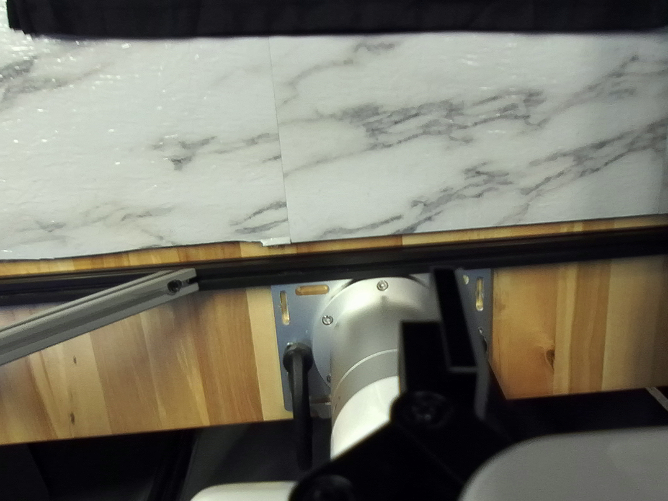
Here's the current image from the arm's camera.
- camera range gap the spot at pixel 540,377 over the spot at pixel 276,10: 0.102 metres.
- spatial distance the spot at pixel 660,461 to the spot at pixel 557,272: 0.505 metres.
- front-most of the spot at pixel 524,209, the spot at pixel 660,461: The spot at pixel 660,461.
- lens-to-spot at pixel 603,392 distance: 0.591 metres.
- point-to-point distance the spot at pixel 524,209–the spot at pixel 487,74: 0.113 metres.
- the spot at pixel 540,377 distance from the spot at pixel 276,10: 0.384 metres.
